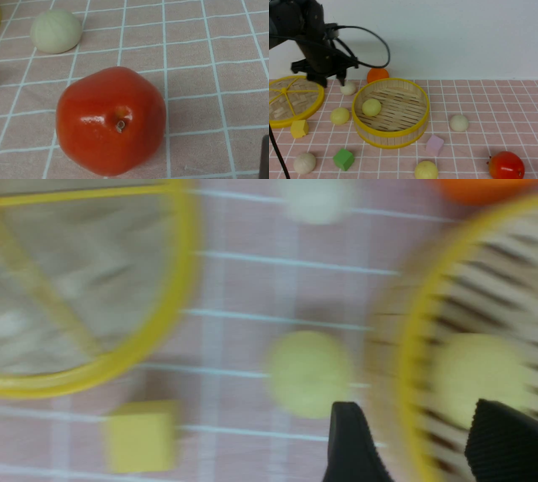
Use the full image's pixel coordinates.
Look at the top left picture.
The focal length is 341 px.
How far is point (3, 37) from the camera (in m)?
0.407
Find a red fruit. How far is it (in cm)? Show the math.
Location: (110, 120)
Endpoints: (60, 147), (161, 96)
Apparent size = √((161 − 60)² + (147 − 96)²) = 113 px
Physical size ≈ 7.8 cm
Distance = focal length × physical size / apparent size = 341 × 7.8 / 113 = 23.5 cm
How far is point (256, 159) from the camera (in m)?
0.265
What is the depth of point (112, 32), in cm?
39.9
